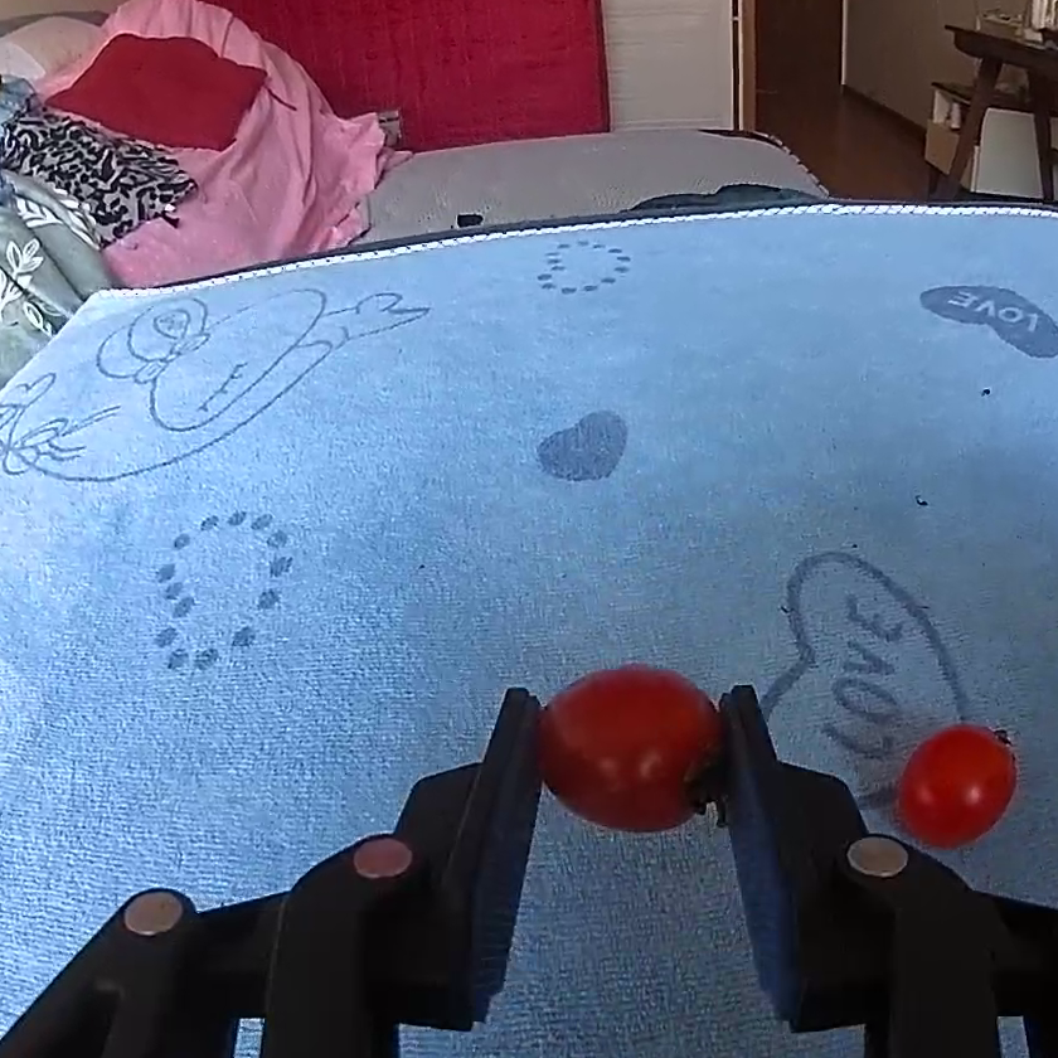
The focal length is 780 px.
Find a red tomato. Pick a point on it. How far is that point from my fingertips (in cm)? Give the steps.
Where the fingertips would meet: at (628, 715), depth ≈ 13.1 cm
Red tomato: at (626, 741), depth ≈ 10.8 cm
Ahead = object depth − fingertip depth = 10.8 − 13.1 = -2.3 cm
Right of the fingertips ≈ 0.0 cm
Down from the fingertips ≈ -0.2 cm
Distance = √(ahead² + right² + down²) = √((-2.3)² + 0.0² + (-0.2)²) = 2.3 cm
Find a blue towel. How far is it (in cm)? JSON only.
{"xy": [242, 571], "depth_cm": 22.2}
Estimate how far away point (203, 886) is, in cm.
14.4
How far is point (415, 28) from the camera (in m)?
2.38
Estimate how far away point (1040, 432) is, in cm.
26.4
